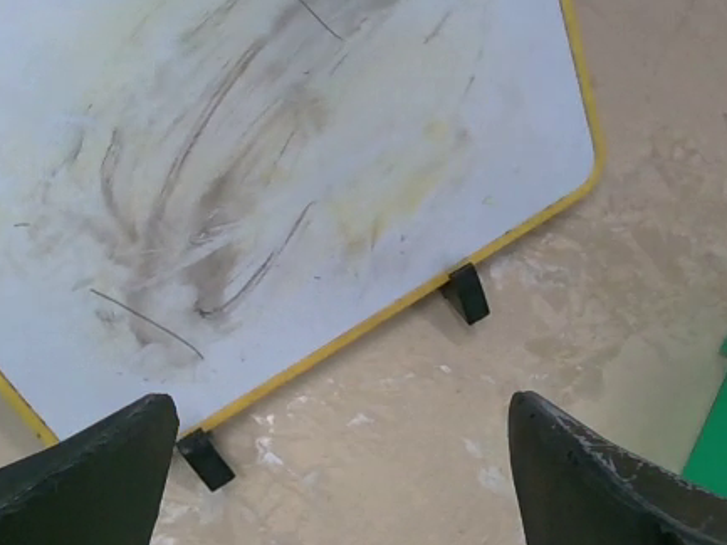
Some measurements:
In this picture, how far from the camera is pixel (135, 468)? Tell me briefly.
Answer:
Relative to the camera, pixel (135, 468) sits at a depth of 12.0 cm.
Camera-wise, pixel (42, 37) or pixel (526, 495), which is closer? Tell me briefly.
Answer:
From the camera's viewpoint, the closer of pixel (42, 37) and pixel (526, 495) is pixel (526, 495).
does pixel (220, 401) sit closer to the lens than pixel (679, 352) does
Answer:
yep
Measure how far pixel (526, 495) and pixel (679, 352) are from each other. Tell me briefly.
Answer:
Pixel (526, 495) and pixel (679, 352) are 26.3 cm apart.
Determine whether pixel (514, 220) or pixel (36, 4) is closer to the camera. Tell me briefly.
Answer:
Between pixel (514, 220) and pixel (36, 4), the one closer to the camera is pixel (36, 4).
How far is pixel (135, 468) to pixel (36, 4)? Tell me briefly.
Answer:
Going straight from pixel (135, 468) to pixel (36, 4) covers 17.7 cm.
What's the length of the vector from pixel (220, 401) to pixel (42, 37)? Tell me briefly.
Answer:
In the real scene, pixel (220, 401) and pixel (42, 37) are separated by 16.0 cm, point to point.
